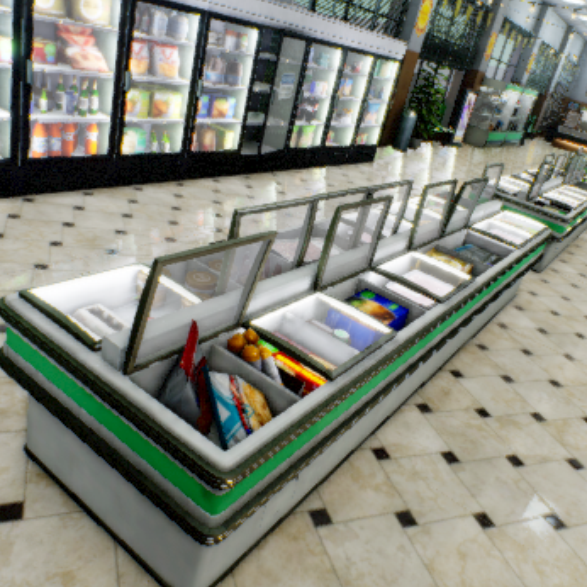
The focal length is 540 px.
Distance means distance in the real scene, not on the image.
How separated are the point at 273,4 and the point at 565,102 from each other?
86.5 feet

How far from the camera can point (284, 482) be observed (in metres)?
2.08

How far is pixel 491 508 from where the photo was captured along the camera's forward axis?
2.91m

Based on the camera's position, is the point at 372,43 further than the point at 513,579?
Yes

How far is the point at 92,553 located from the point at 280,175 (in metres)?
6.59

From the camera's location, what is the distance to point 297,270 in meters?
2.88

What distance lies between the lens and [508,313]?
5345 mm

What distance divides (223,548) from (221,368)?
68 cm

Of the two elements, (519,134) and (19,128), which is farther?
(519,134)

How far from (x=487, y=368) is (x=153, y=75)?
4686 mm

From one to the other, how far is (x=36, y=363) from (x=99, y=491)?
582 millimetres

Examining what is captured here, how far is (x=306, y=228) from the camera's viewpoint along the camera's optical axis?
111 inches

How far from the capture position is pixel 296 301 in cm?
272

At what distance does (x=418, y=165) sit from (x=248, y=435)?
34.9ft

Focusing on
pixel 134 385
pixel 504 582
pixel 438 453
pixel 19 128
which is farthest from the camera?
pixel 19 128

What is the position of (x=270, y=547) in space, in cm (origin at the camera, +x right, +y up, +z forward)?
(-9, -109, 244)

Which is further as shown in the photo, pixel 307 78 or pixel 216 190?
pixel 307 78

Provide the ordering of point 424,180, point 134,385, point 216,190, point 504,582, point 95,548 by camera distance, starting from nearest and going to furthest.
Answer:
point 134,385 < point 95,548 < point 504,582 < point 216,190 < point 424,180

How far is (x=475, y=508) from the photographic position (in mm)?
2890

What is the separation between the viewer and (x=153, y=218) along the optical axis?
553 centimetres

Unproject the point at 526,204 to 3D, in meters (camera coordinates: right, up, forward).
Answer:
(2.90, 1.12, 6.51)

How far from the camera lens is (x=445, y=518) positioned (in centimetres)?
279

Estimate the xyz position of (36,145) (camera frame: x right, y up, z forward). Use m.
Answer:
(-2.46, 1.45, 5.31)
